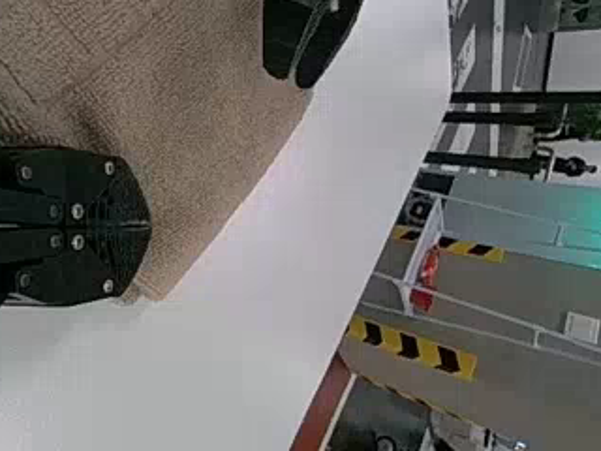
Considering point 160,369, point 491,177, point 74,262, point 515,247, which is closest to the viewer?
point 74,262

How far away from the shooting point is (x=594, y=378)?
1.719 metres

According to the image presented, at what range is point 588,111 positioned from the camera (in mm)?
9318

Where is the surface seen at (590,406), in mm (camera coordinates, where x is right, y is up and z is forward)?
(1161, -727, 1667)

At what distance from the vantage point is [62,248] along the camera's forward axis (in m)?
0.141

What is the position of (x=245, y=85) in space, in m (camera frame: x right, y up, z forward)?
(-0.032, 0.079, 0.229)

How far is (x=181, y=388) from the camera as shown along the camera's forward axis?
0.270 meters

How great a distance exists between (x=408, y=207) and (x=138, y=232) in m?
2.558

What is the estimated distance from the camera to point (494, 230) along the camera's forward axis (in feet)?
7.523

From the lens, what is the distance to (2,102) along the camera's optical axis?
148mm

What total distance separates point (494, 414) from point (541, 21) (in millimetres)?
8076

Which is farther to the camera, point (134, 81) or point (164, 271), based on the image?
point (164, 271)

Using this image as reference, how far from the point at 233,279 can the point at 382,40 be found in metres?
0.304

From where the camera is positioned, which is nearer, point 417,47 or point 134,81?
point 134,81

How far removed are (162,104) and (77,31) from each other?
4.6 centimetres

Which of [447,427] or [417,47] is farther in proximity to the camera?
[447,427]

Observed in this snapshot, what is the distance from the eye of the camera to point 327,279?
1.393 ft

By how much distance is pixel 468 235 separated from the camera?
232.6 cm

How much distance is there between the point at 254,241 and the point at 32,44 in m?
0.192

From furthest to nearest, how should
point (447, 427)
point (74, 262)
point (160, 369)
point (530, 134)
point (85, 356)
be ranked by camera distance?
point (530, 134) > point (447, 427) > point (160, 369) > point (85, 356) > point (74, 262)

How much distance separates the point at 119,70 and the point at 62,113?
0.030m

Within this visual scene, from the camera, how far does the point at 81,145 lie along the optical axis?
0.170m

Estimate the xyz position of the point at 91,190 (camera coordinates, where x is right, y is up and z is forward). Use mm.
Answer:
(-83, 14, 158)
